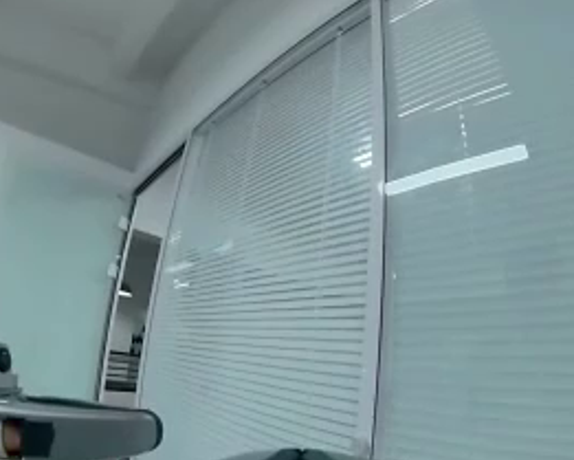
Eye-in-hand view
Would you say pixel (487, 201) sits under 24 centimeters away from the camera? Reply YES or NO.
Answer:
NO
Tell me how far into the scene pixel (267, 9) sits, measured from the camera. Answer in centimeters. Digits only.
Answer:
158.5
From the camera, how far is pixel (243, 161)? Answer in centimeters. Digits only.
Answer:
121.5
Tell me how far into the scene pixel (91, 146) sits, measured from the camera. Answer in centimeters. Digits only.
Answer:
233.8
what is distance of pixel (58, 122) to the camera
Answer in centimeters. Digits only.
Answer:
220.2
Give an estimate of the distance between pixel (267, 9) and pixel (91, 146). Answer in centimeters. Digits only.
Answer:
162.5
